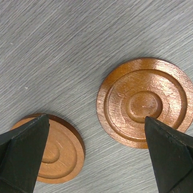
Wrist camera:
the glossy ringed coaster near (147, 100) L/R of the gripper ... right
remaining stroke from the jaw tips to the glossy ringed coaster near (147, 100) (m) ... 0.040
